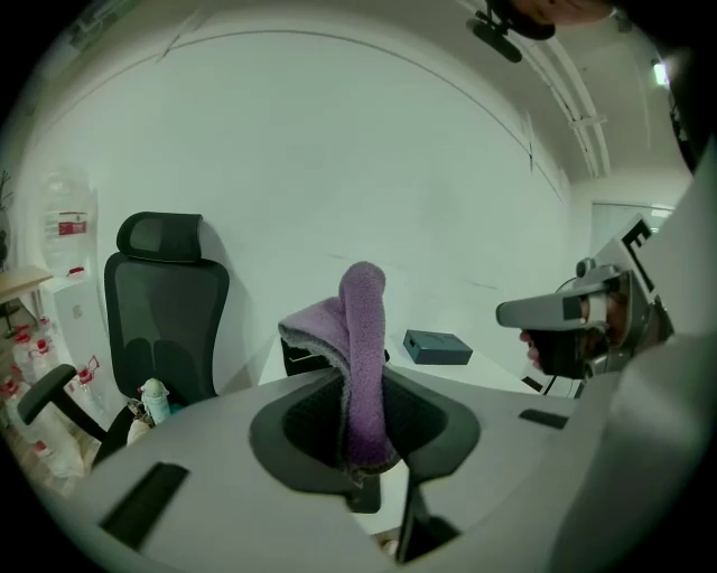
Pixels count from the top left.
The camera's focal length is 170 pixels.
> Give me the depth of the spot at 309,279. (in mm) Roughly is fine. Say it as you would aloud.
five hundred eighty-four millimetres
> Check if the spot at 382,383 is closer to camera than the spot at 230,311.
yep
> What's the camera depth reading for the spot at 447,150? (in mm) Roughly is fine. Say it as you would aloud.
six hundred one millimetres
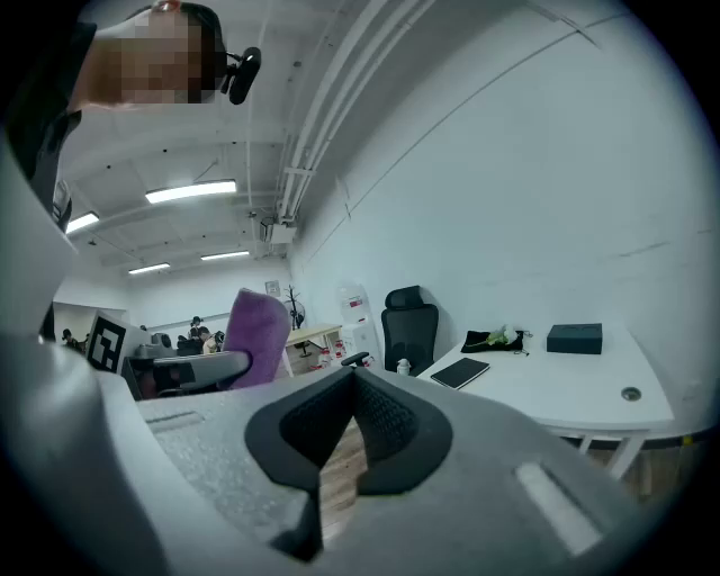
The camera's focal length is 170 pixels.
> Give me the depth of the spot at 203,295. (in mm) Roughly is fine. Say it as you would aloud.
three thousand nine hundred forty millimetres
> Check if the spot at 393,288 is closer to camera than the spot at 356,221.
yep
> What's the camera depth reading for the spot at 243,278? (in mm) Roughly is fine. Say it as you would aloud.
four thousand six hundred forty millimetres
